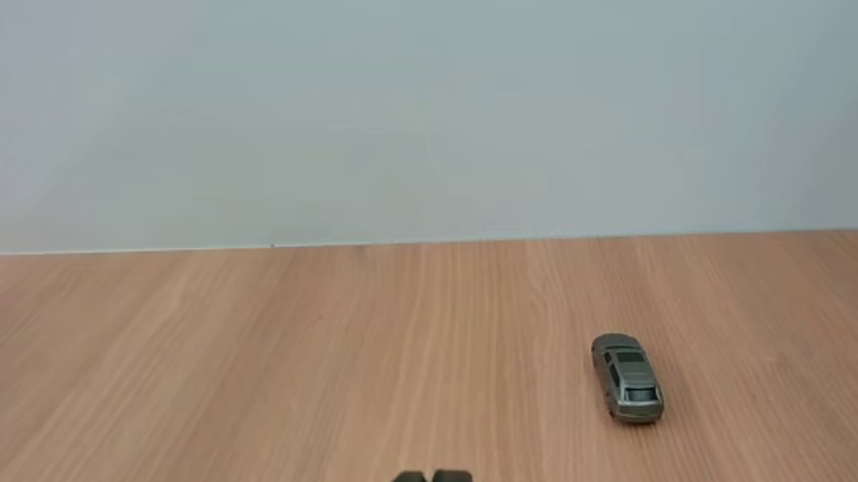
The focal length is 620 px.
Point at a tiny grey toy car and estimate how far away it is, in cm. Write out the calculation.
Position in the image: (632, 391)
Edges: (603, 386), (652, 370)
Apparent size = sqrt((652 - 603)^2 + (386 - 370)^2) = 52 px
Actual size ≈ 2.7 cm
Distance = focal length * actual size / apparent size = 620 * 2.7 / 52 = 32.2 cm
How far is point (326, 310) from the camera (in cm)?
41.0
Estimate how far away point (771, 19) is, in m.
0.398
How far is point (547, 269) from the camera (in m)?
0.448
